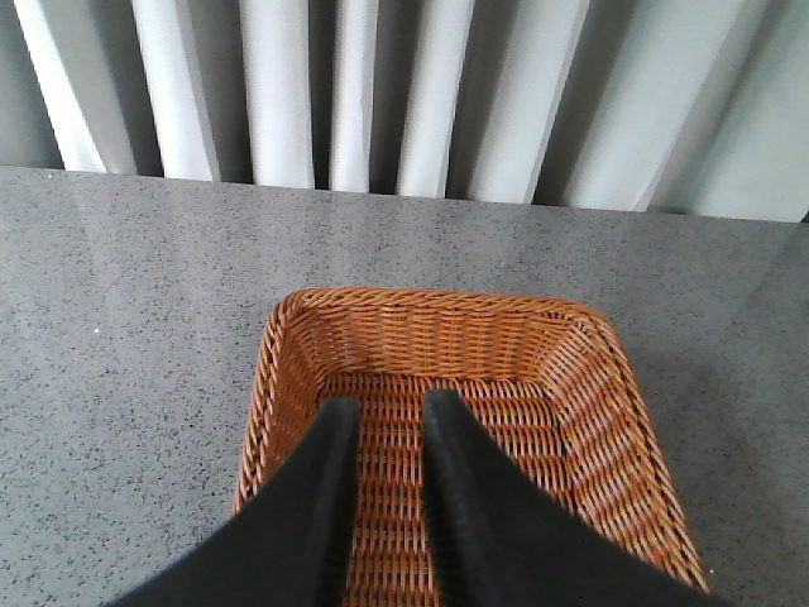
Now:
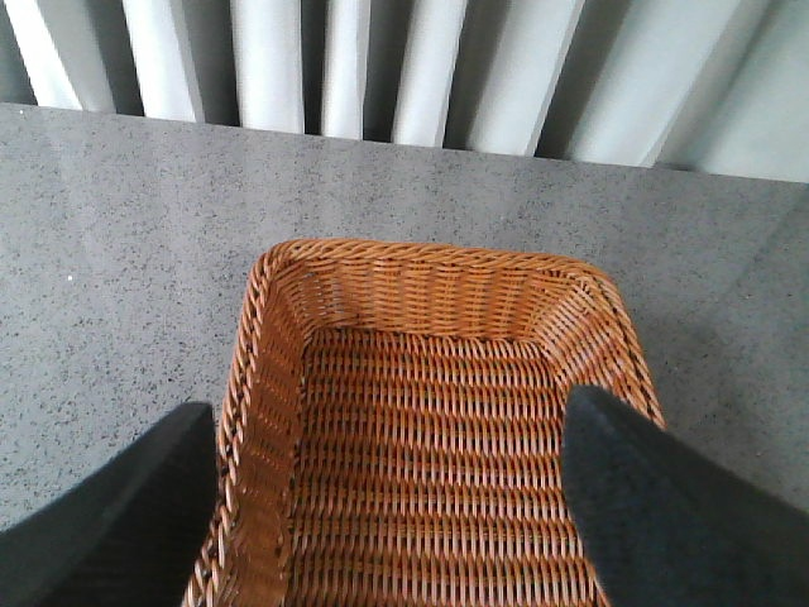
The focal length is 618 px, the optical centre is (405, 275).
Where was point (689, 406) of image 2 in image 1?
[689, 441]
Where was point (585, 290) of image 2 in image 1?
[583, 330]
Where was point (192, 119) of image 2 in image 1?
[209, 178]
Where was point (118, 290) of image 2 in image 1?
[141, 341]
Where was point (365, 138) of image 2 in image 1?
[372, 191]
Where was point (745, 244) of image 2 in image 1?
[738, 283]
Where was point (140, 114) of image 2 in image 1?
[161, 175]
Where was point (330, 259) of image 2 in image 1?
[340, 307]
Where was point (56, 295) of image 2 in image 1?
[83, 347]
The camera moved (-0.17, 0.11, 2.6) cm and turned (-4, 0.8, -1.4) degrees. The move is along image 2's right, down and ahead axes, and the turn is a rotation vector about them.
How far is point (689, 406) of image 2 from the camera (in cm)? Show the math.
In image 1: (689, 441)
Lens distortion: small
Corrected for the turn = (689, 441) rotated by (4, -0.8, 1.4) degrees = (671, 401)
Disparity in x = 671 - 689 = -18 px
Pixels from centre = 671 - 405 = 266 px
Depth = (focal length × move right - pixels from centre × move ahead) / disparity = (618 × (-0.17) - 266 × 2.6) / (-18) = (-105.06 - 691.6) / (-18) = -796.66 / (-18) = 44.3 cm
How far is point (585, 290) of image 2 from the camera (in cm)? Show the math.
In image 1: (583, 330)
Lens distortion: small
Corrected for the turn = (583, 330) rotated by (4, -0.8, 1.4) degrees = (572, 291)
Disparity in x = 572 - 585 = -13 px
Pixels from centre = 572 - 405 = 167 px
Depth = (focal length × move right - pixels from centre × move ahead) / disparity = (618 × (-0.17) - 167 × 2.6) / (-13) = (-105.06 - 434.2) / (-13) = -539.26 / (-13) = 41.5 cm
